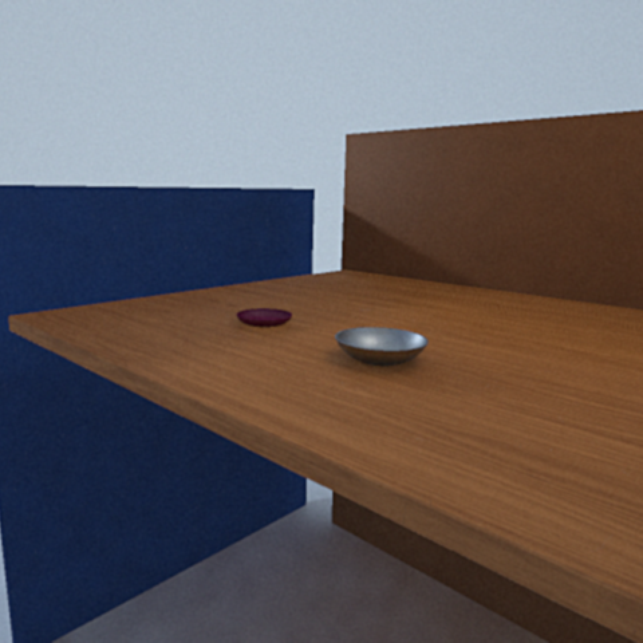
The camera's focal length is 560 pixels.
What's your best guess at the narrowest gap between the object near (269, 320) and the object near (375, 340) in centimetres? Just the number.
16.9
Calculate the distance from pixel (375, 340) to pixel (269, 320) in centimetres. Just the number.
20.6
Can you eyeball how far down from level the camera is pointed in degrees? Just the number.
13
